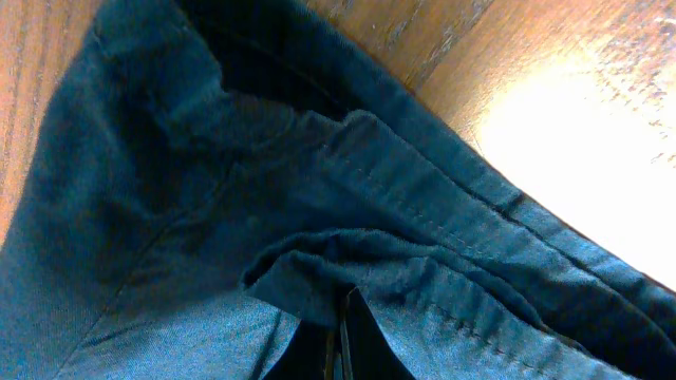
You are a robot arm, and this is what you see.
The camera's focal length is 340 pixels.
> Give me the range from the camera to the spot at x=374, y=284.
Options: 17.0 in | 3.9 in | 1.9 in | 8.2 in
3.9 in
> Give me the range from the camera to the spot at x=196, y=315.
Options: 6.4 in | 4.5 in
4.5 in
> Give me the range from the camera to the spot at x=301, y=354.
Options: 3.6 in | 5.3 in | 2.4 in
2.4 in
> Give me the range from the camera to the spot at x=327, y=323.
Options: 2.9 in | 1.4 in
2.9 in
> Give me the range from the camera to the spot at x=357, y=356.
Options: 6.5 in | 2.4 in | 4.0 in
2.4 in
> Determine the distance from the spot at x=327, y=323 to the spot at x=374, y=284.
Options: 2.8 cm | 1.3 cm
2.8 cm
